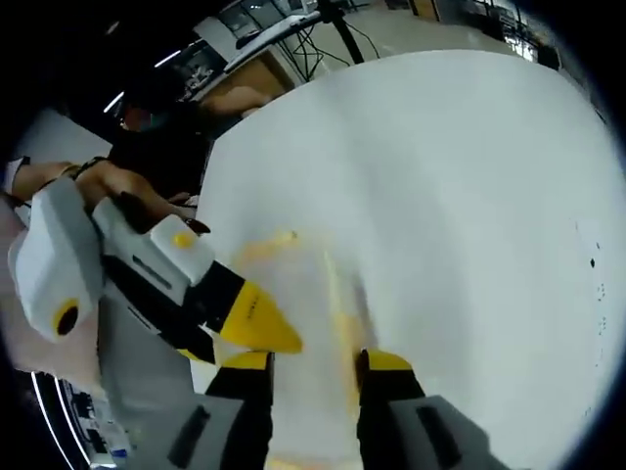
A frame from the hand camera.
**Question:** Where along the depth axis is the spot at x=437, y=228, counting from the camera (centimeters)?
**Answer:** Estimated at 16.7 centimeters.

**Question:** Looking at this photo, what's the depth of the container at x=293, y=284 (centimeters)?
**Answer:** Close to 21.7 centimeters.

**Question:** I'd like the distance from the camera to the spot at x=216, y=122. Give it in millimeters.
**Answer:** Approximately 694 millimeters.

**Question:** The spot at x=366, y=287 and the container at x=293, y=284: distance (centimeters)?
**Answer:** roughly 7.7 centimeters

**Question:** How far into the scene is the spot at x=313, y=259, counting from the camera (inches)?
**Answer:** Estimated at 8.4 inches.

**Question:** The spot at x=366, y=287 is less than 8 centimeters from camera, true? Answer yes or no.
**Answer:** no

